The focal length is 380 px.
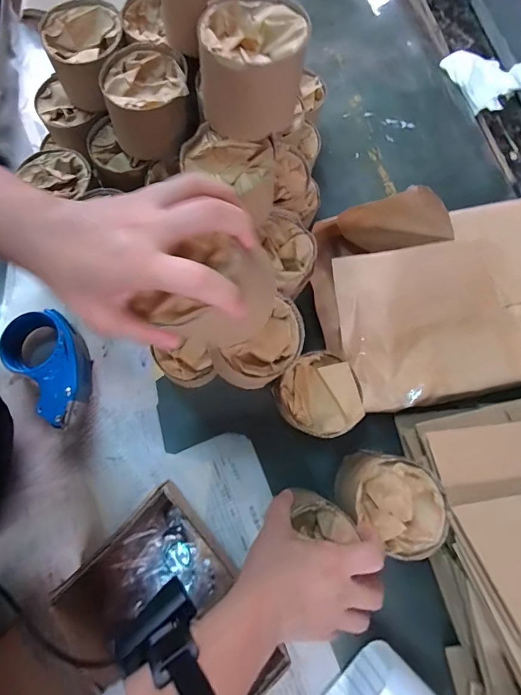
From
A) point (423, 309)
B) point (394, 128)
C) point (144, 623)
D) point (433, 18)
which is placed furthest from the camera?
point (433, 18)

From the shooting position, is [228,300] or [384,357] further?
[384,357]

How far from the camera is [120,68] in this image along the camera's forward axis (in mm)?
336

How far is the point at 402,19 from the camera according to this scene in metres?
0.683

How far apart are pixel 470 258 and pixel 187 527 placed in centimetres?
49.5

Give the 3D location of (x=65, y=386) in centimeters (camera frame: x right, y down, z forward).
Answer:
(-24.1, 4.3, 44.6)

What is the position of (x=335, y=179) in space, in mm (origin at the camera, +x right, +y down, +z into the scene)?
(123, -290, 614)

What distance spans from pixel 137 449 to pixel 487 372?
0.448 metres

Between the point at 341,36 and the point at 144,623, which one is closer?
the point at 144,623

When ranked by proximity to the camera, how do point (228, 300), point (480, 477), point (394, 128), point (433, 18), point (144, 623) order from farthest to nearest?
point (433, 18) → point (394, 128) → point (480, 477) → point (144, 623) → point (228, 300)

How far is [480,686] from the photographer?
18.50 inches

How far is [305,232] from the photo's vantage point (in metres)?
0.414

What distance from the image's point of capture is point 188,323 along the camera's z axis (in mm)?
246

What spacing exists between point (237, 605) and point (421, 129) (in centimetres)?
71.5

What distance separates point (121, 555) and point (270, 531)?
0.627ft

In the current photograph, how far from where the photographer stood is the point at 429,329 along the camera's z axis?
20.64 inches

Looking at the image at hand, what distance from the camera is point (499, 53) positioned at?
684mm

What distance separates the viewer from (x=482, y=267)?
53.9cm

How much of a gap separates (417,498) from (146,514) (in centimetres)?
30.1

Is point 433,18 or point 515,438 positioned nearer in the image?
point 515,438

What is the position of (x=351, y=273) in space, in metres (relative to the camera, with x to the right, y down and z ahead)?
(0.102, -0.095, 0.455)

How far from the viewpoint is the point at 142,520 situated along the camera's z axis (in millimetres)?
478

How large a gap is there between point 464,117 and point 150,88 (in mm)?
571
